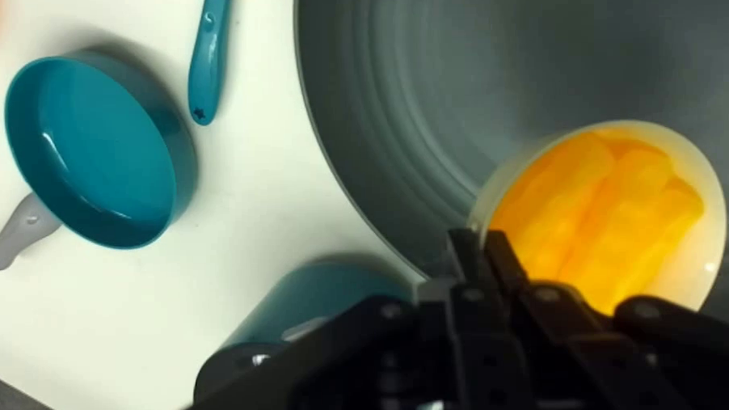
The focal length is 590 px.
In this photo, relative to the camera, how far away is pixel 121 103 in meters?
0.322

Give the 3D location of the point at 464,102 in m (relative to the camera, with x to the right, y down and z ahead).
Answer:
(0.044, -0.046, 0.262)

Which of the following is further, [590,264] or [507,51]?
[507,51]

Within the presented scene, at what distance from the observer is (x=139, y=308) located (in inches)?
15.55

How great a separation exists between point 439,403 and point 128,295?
0.317 m

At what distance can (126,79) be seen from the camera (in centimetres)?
29.7

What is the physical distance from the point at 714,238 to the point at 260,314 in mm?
182

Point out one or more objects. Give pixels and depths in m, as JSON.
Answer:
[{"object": "grey plate", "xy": [409, 54], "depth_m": 0.258}, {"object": "white bowl", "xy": [706, 243], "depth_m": 0.179}, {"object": "turquoise pan", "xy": [95, 150], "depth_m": 0.344}]

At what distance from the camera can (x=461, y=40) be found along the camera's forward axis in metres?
0.251

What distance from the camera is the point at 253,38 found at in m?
0.284

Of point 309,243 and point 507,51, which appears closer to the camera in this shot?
point 507,51

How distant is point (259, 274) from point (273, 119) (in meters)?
0.099

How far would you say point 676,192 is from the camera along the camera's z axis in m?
0.176

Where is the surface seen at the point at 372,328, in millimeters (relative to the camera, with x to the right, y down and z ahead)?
(1, 24, 114)

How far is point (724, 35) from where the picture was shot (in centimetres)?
21.9

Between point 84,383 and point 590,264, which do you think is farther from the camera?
point 84,383

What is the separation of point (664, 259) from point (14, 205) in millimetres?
383

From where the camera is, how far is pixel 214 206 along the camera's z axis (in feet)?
1.108
